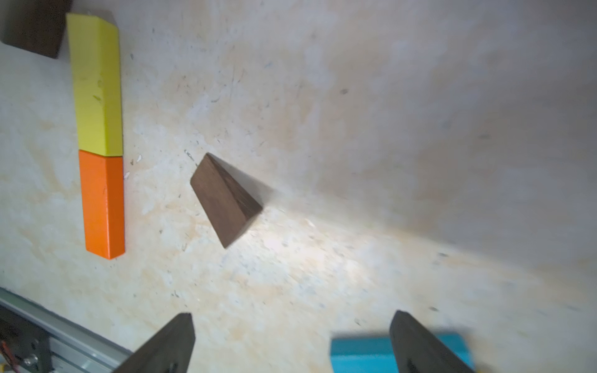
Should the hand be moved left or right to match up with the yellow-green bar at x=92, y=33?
Left

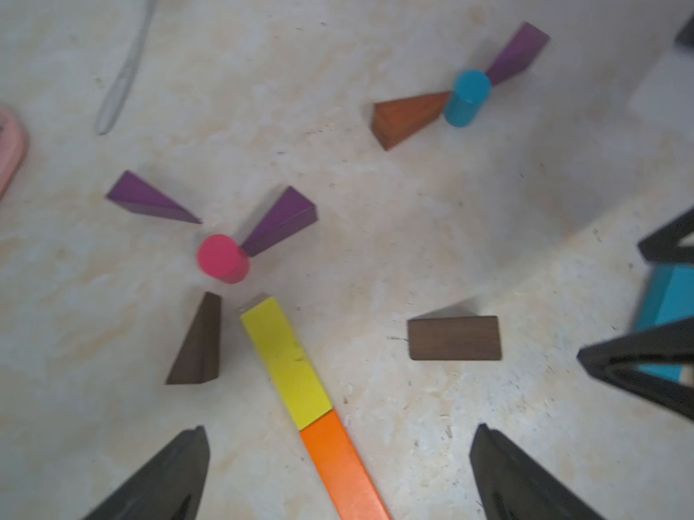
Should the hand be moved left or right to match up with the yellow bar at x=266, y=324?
Left

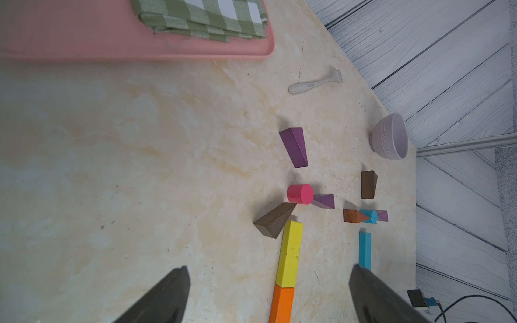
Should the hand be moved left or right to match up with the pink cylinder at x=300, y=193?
Right

